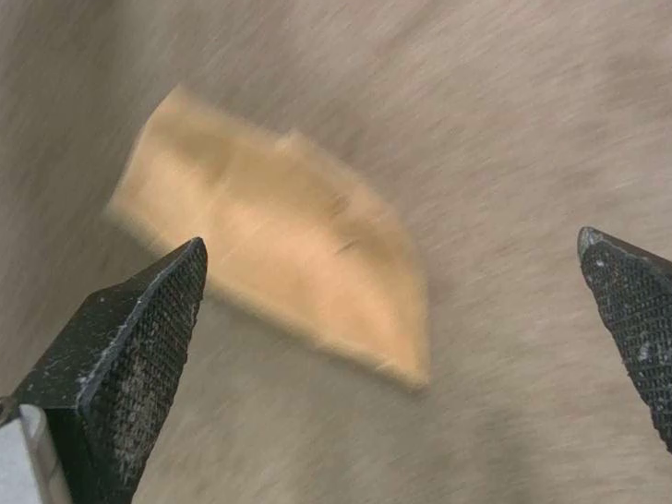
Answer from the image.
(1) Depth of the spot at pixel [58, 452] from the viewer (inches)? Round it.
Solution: 3 inches
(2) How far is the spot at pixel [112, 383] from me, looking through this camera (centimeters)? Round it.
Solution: 8 centimeters
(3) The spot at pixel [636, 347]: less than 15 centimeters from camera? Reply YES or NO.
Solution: YES
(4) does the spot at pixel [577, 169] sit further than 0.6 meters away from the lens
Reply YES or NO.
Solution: NO
